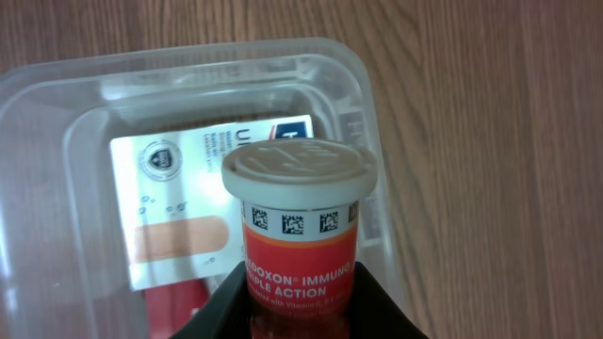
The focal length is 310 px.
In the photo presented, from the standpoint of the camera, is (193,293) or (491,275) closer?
(193,293)

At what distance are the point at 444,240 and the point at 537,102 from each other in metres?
0.14

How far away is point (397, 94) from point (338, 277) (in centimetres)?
18.1

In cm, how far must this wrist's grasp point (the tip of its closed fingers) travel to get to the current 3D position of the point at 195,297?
9.9

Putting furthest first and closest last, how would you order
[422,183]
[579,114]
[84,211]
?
[579,114], [422,183], [84,211]

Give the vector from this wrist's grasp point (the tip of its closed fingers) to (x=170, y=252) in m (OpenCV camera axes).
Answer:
(-0.068, 0.010, 0.067)

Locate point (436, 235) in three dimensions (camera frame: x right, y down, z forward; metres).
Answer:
(0.104, 0.051, 0.229)

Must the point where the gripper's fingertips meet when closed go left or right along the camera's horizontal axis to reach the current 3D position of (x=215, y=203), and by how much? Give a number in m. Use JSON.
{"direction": "left", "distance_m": 0.045}

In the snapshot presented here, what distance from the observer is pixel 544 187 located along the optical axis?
243 mm

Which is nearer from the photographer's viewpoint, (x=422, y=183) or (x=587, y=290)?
(x=422, y=183)

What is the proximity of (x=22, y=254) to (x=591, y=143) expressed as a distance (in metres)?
0.42

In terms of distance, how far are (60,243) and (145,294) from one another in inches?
2.95

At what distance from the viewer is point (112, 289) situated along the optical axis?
0.643ft

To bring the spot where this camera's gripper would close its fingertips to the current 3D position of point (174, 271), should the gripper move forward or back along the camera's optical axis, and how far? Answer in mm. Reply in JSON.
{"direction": "forward", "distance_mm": 68}

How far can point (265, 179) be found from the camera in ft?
0.22

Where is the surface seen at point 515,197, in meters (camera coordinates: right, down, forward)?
(0.172, 0.023, 0.240)

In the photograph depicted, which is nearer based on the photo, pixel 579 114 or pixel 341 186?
pixel 341 186

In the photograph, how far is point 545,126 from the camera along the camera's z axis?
0.24 m

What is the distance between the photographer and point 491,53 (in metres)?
0.23

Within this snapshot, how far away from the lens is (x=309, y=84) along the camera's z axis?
206 millimetres

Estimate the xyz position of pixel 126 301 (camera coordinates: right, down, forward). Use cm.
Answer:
(-11.2, 8.7, 19.7)

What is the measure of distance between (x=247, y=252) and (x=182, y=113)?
148 mm

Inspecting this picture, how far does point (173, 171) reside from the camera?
0.16 m

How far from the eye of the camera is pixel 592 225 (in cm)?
25.1

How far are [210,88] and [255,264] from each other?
0.15 meters

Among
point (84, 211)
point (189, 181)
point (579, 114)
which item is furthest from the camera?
point (579, 114)

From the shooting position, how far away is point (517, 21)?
238mm
